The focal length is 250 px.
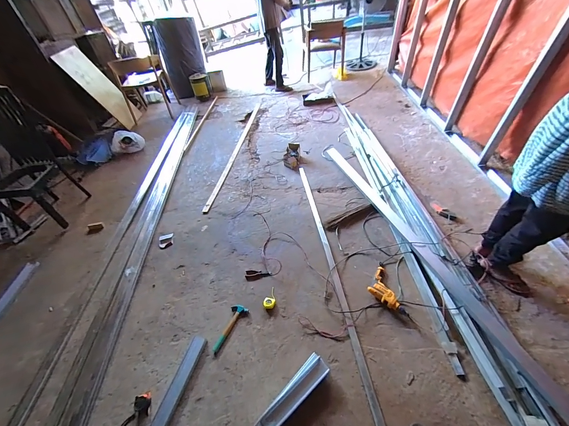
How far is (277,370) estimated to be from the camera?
1.248 m

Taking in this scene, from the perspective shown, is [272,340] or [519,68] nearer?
[272,340]

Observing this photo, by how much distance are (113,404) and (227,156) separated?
6.645 ft

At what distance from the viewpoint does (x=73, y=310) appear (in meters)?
1.510

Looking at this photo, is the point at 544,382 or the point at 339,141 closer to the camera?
the point at 544,382

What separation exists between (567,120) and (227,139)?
2.476 meters

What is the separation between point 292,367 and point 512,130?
6.859 ft

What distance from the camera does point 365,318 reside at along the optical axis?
1.388m

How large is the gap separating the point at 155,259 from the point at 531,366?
6.970 ft

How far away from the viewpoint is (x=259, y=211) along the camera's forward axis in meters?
1.970

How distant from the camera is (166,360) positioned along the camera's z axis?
4.343ft

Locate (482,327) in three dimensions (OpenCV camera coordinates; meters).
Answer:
(0.982, 0.570, 1.233)

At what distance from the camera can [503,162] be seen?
194.5cm

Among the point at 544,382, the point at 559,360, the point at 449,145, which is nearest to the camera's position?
the point at 544,382

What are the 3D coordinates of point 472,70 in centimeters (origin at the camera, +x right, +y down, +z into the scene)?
(147.4, -112.3, 194.8)

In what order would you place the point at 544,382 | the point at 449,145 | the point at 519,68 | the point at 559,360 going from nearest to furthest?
the point at 544,382
the point at 559,360
the point at 519,68
the point at 449,145

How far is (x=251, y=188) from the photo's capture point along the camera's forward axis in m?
2.191

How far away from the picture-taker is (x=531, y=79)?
1.487m

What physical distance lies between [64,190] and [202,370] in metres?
2.042

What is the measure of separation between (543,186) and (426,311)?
0.789 meters

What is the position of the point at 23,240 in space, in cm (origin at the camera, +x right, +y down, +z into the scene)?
(-205.1, 22.0, 195.2)

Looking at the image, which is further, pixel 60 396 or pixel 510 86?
pixel 510 86

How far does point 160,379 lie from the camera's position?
1.255 meters
